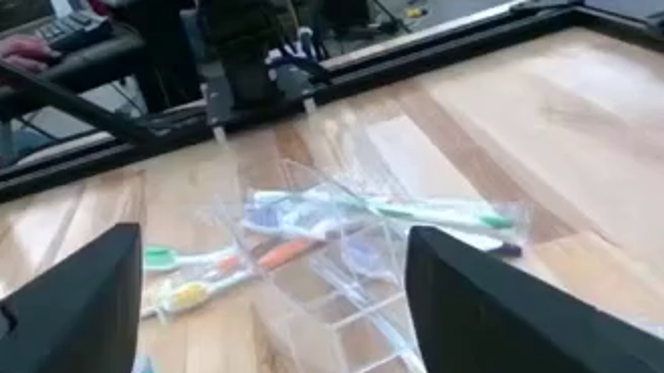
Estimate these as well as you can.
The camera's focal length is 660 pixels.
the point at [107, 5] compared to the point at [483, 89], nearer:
The point at [483, 89]
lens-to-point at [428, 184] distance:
53.0 cm
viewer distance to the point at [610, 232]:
42.4 cm
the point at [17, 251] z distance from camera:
60.4 cm
